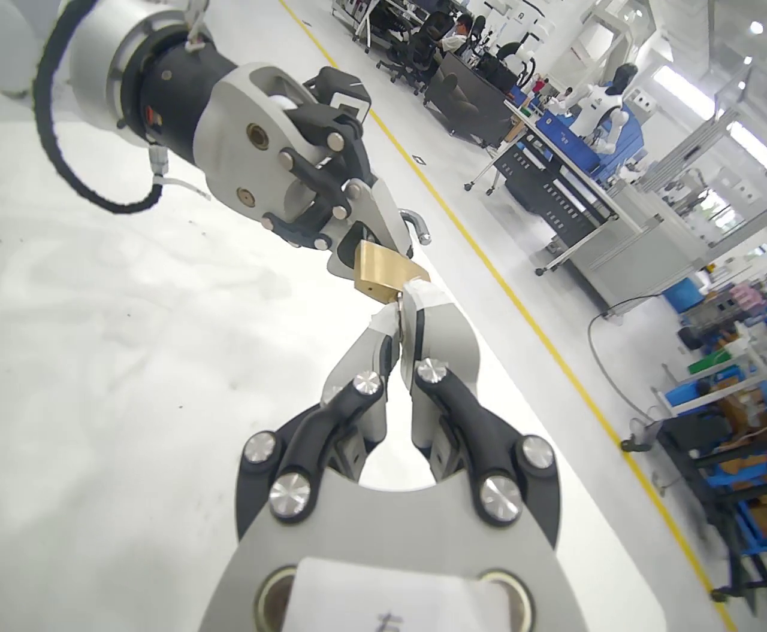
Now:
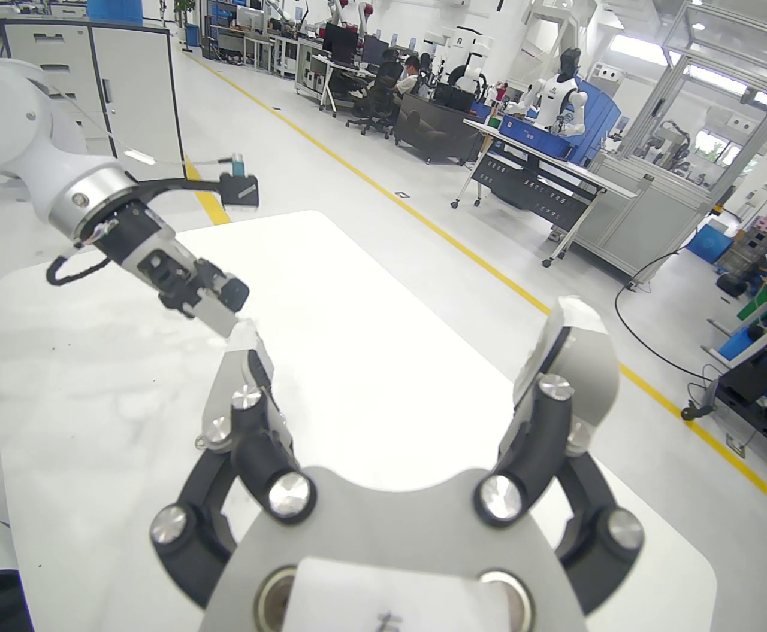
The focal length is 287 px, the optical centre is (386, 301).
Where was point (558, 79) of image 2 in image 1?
[607, 91]
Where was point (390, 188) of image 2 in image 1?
[408, 149]
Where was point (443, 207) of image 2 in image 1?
[456, 186]
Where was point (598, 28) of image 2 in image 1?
[649, 53]
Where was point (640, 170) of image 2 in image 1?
[654, 209]
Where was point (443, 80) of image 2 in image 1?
[492, 51]
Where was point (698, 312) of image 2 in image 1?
[656, 355]
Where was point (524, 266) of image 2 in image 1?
[517, 268]
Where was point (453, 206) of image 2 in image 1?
[466, 187]
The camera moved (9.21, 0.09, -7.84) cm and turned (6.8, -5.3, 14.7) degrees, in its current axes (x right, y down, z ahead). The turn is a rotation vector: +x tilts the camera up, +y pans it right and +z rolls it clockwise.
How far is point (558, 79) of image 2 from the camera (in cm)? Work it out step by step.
In image 1: (607, 91)
Lens distortion: too large to triangulate
Depth ~ 253.4 cm
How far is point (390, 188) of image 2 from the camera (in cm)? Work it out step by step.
In image 1: (408, 149)
Lens distortion: small
Without the rotation = (408, 149) rotated by (-6.8, 5.3, -14.7) degrees = (399, 185)
Parallax in x = 399 - 390 = 9 px, too small to triangulate
Depth ~ 296.8 cm
